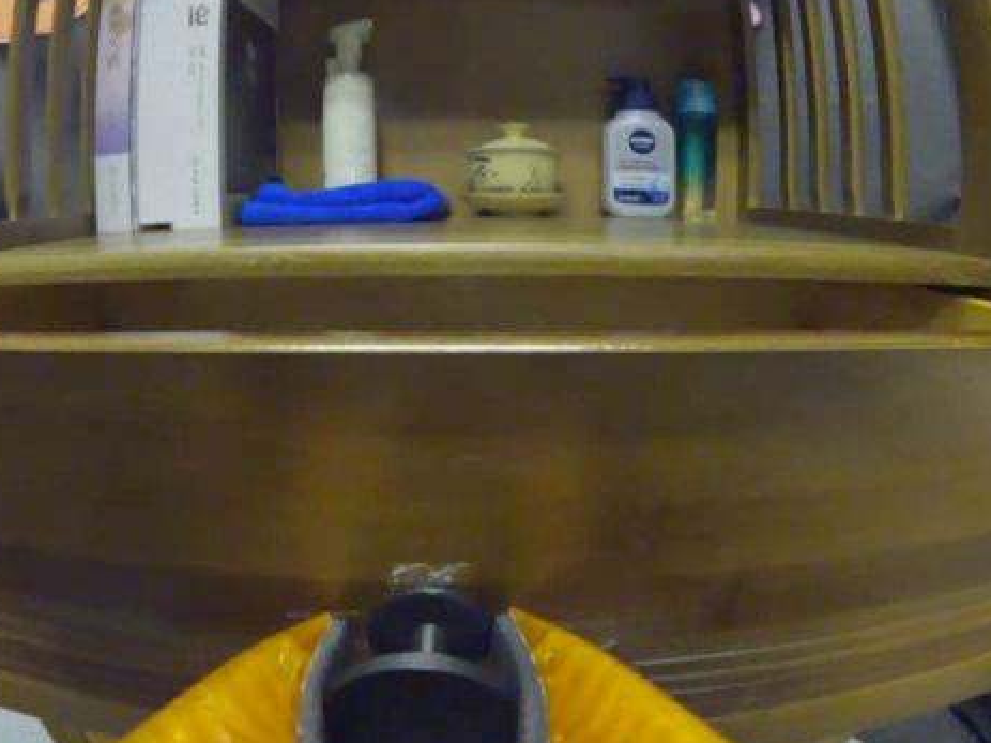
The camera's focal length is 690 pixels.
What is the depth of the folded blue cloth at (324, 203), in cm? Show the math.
Actual size ≈ 14.5 cm
Opposite edges: (242, 205), (448, 200)
Apparent size = √((448 − 242)² + (205 − 200)²) = 206 px
Distance = focal length × actual size / apparent size = 690 × 14.5 / 206 = 48.6 cm
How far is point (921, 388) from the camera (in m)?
0.134
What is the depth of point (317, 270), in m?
0.267
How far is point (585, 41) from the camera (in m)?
0.564
